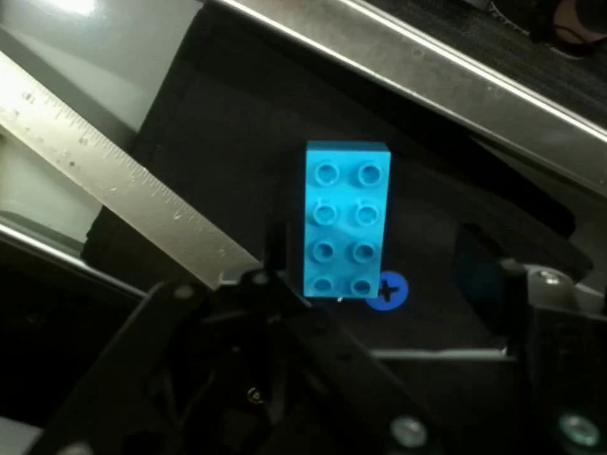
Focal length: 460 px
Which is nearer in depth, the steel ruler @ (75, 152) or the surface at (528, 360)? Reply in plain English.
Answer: Looking at the steel ruler @ (75, 152) and the surface at (528, 360), what sits nearer the lens is the surface at (528, 360).
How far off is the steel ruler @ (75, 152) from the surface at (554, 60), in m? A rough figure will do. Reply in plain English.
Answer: The direct distance between the surface at (554, 60) and the steel ruler @ (75, 152) works out to 1.07 m.
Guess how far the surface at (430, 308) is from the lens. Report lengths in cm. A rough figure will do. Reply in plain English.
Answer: The range from the camera to the surface at (430, 308) is 23 cm.
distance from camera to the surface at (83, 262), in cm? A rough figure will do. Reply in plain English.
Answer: Measured from the camera, the surface at (83, 262) is 22 cm away.
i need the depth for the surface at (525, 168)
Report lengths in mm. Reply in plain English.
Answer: From the viewpoint of this photo, the surface at (525, 168) is 232 mm away.
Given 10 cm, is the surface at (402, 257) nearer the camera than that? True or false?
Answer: False
